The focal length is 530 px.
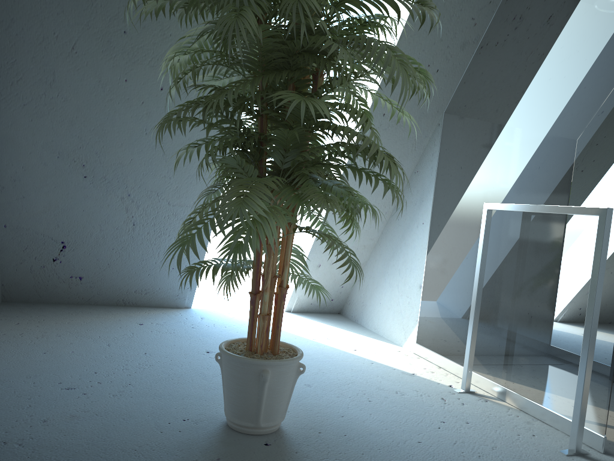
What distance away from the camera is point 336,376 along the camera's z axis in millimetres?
2428

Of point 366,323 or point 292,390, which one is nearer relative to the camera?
point 292,390

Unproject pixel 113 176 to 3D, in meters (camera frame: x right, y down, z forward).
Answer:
(-1.01, -0.28, 2.77)

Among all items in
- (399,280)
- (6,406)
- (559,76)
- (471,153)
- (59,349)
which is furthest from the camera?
(399,280)

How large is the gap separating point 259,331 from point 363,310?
1974 mm

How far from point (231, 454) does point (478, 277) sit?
136 centimetres

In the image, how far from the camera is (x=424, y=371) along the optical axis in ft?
8.75

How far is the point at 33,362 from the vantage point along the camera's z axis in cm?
217

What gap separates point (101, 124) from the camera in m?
2.57

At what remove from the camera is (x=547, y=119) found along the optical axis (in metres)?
2.26

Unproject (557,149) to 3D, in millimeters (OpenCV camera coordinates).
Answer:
(1035, -333, 2192)

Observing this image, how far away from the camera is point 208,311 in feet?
11.5

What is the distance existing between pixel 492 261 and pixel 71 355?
76.6 inches

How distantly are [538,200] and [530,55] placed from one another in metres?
0.66

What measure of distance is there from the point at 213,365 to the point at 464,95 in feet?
6.11

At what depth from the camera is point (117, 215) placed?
2935mm

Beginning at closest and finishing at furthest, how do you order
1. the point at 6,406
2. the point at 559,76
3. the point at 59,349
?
the point at 6,406
the point at 559,76
the point at 59,349

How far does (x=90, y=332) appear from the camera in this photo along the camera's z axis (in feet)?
8.85

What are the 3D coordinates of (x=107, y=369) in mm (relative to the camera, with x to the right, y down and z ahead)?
(-820, 569, 2180)

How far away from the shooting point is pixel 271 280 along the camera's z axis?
1.76m

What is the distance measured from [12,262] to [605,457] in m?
2.99

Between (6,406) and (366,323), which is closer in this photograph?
(6,406)

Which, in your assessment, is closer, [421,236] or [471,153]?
[471,153]
